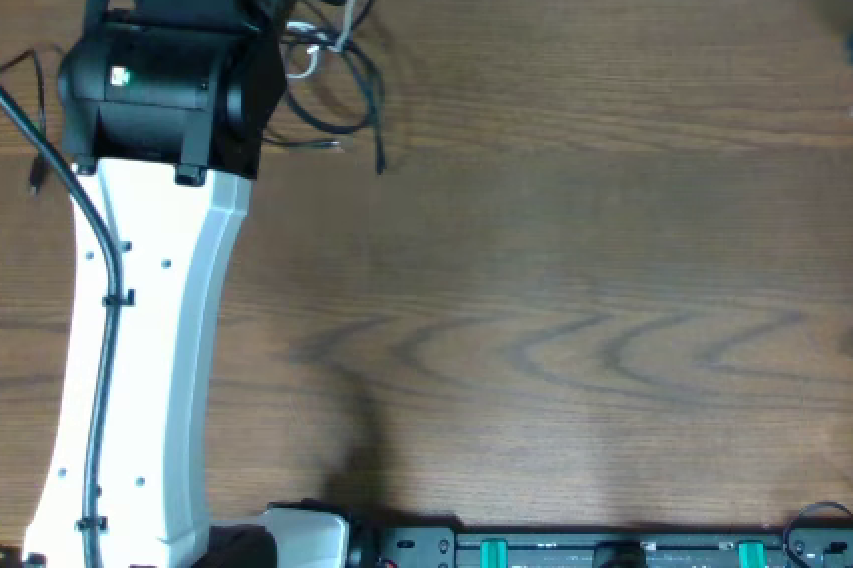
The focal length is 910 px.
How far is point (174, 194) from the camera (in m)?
0.388
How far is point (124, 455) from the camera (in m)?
0.383
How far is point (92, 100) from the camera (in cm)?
39.3
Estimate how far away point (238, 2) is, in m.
0.422
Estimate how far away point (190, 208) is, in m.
0.389
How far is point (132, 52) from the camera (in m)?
0.396
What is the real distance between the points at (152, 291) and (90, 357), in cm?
3.8
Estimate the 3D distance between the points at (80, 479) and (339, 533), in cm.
32.4
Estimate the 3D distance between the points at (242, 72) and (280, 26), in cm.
7.1
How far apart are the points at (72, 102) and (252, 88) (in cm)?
7.5
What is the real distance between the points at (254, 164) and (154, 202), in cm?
5.9
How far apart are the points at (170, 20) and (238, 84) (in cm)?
6.3
